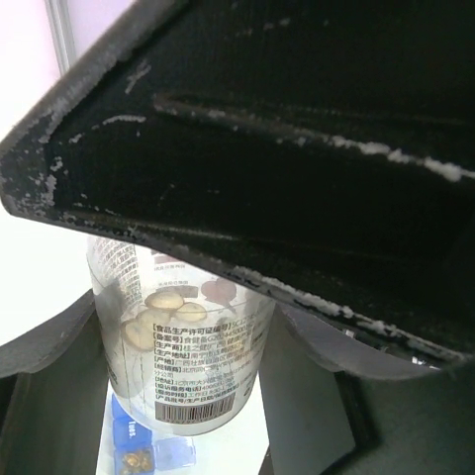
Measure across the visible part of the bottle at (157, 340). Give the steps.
True size: about 4.8 cm
Opposite edges: (101, 325), (257, 367)
Size in pixels = sqrt((257 - 101)^2 + (367 - 325)^2) = 162 px
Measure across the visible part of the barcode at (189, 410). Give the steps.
True size: about 2.3 cm
Opposite edges: (155, 414), (232, 406)
Size in pixels = sqrt((232 - 155)^2 + (414 - 406)^2) = 77 px
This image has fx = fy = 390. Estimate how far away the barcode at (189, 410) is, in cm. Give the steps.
Distance = focal length * true size / size in pixels = 390 * 2.3 / 77 = 11.6 cm
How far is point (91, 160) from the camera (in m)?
0.065
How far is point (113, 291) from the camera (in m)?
0.100
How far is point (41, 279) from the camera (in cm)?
56.0
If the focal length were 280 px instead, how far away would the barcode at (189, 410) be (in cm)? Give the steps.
Distance = focal length * true size / size in pixels = 280 * 2.3 / 77 = 8.4 cm
